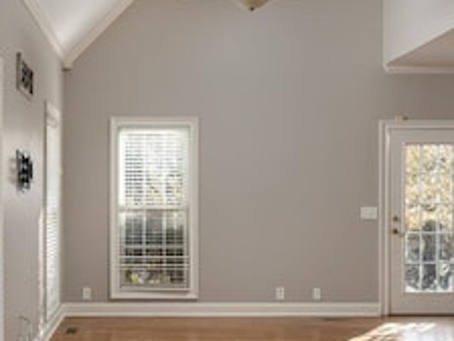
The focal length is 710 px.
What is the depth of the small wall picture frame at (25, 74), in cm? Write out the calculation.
Edge pixels: (23, 56), (23, 94)
Real size ~ 28.1 cm
Apparent size = 94 - 56 = 38 px
Distance from the camera = focal length * real size / apparent size = 710 * 28.1 / 38 = 525.0 cm
